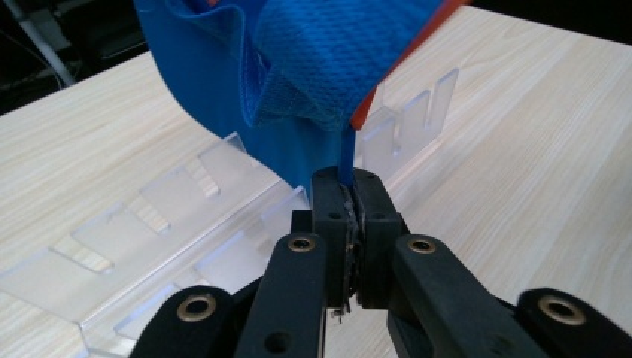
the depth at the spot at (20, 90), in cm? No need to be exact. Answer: Roughly 162 cm from the viewpoint.
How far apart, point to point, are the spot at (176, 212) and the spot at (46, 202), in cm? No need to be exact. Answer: 15 cm
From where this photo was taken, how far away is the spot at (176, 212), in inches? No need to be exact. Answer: Roughly 8 in from the viewpoint.
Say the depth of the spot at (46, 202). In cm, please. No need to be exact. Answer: Its depth is about 27 cm.
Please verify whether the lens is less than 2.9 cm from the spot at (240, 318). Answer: no
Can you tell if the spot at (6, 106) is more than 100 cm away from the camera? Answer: yes
